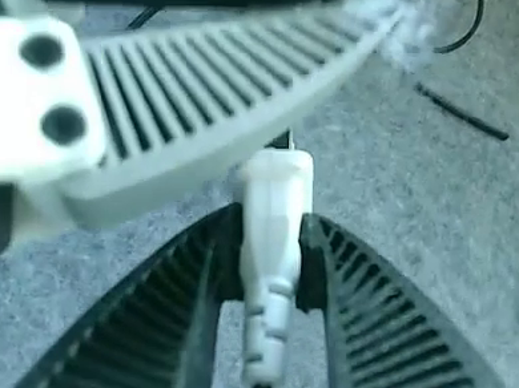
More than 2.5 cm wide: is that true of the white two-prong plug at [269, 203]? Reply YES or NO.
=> NO.
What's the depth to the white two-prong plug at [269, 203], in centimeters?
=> 11.7
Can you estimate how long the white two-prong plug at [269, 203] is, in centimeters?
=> 4.3
